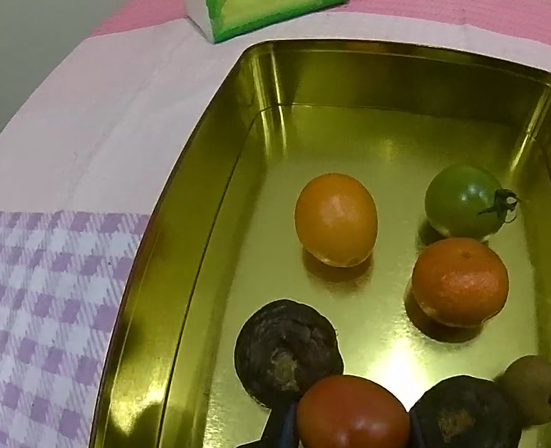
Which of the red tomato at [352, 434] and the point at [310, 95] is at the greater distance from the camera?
The point at [310, 95].
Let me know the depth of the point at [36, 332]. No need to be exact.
18 cm.
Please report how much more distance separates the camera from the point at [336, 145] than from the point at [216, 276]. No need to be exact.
4 cm.
